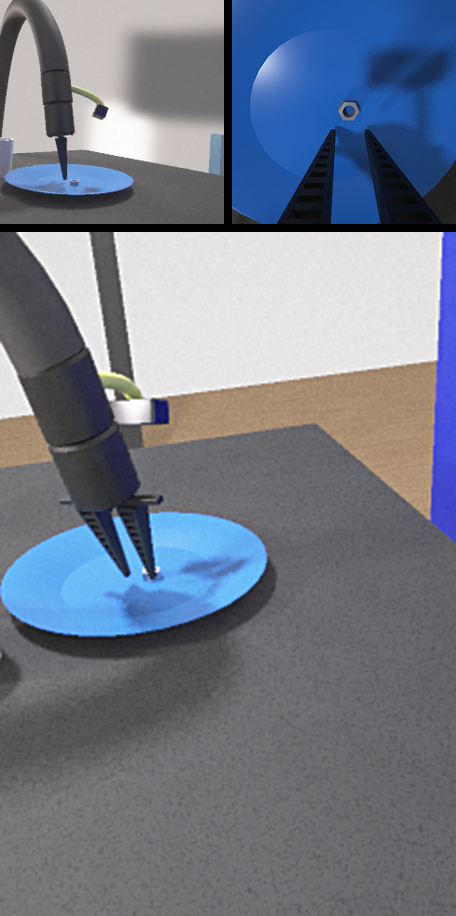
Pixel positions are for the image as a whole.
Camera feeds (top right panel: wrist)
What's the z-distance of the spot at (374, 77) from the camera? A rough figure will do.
Depth: 14 centimetres.
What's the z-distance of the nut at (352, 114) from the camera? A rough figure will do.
Depth: 14 centimetres.
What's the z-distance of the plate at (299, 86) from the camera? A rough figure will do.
Depth: 13 centimetres.
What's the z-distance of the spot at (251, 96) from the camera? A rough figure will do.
Depth: 13 centimetres.
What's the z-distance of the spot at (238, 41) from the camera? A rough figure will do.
Depth: 11 centimetres.
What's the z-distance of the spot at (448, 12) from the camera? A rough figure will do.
Depth: 11 centimetres.
